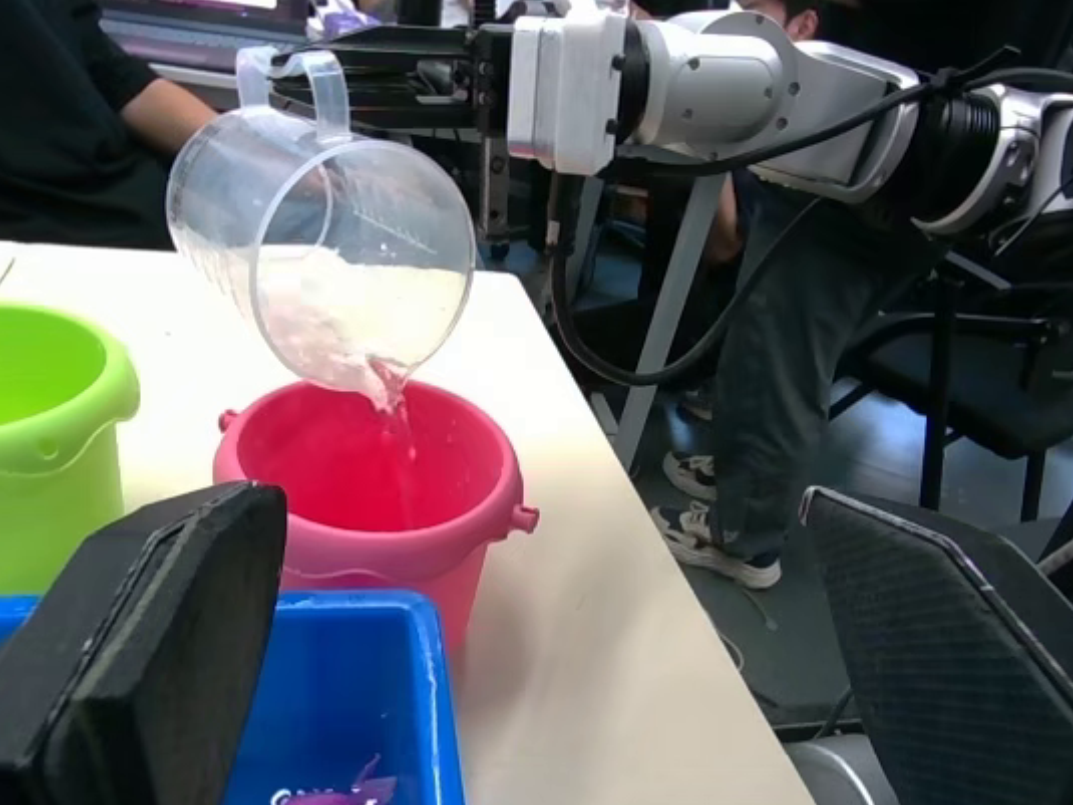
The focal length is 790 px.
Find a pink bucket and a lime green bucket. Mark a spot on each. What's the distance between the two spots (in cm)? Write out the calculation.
Pink bucket: pixel (390, 510), depth ≈ 34.7 cm
Lime green bucket: pixel (41, 476), depth ≈ 27.3 cm
Difference in the image plane ≈ 11.1 cm
Depth difference = 34.7 - 27.3 = 7.4 cm
Distance = √(difference in the image plane² + depth difference²) = √(11.1² + 7.4²) = 13.3 cm
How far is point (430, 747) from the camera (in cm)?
19.9
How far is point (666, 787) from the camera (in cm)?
28.9
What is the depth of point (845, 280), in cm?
102.6
